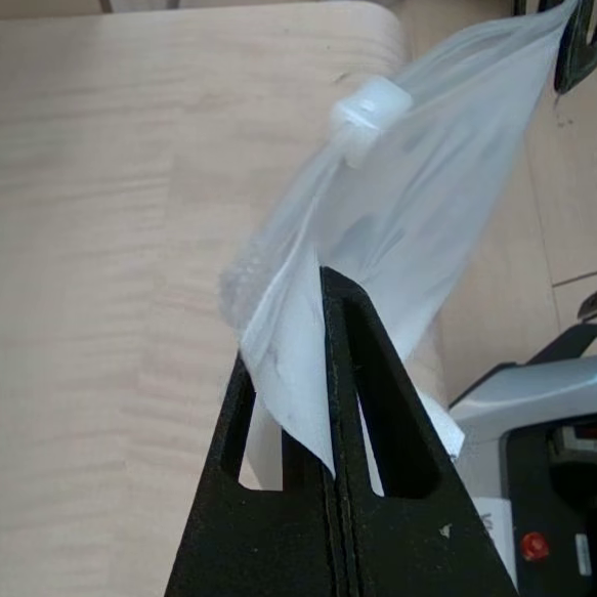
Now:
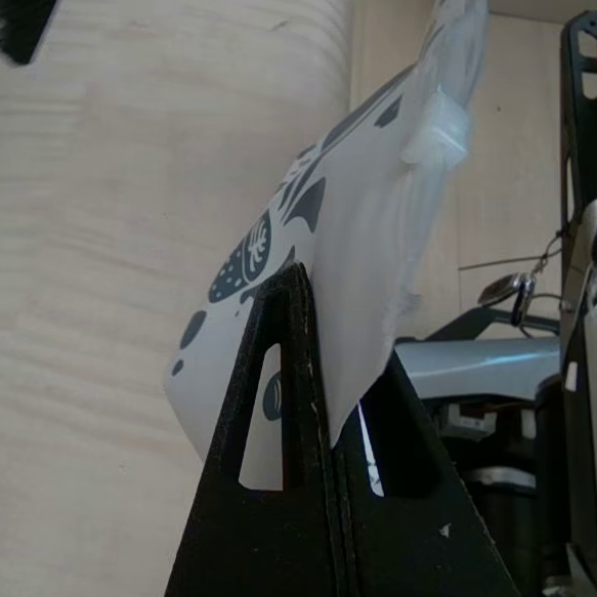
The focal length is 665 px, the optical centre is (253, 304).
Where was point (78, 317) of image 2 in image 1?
[191, 370]
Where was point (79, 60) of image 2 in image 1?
[163, 137]
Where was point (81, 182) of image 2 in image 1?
[179, 246]
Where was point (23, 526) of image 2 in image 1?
[164, 570]
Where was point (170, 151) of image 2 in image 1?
[257, 206]
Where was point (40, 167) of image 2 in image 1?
[140, 237]
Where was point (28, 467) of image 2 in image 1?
[162, 514]
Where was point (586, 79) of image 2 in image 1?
out of view
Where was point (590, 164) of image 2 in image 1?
out of view
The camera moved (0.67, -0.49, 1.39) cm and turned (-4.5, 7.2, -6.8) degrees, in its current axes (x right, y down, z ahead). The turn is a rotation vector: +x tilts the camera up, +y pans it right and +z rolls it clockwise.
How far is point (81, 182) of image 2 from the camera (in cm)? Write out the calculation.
Same point in image 1: (179, 246)
Lens distortion: small
Without the rotation = (179, 246) rotated by (4.5, -7.2, 6.8) degrees = (103, 177)
Parallax in x = 103 - 81 = 22 px
Pixels from centre = 103 - 253 = -150 px
Depth = (focal length * move right - pixels from centre * move ahead) / parallax = (665 * 0.67 - (-150) * 1.39) / 22 = (445.55 - (-208.5)) / 22 = 654.05 / 22 = 29.7 cm
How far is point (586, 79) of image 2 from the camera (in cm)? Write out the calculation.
Same point in image 1: out of view, so can't triangulate
Estimated depth: about 60.0 cm
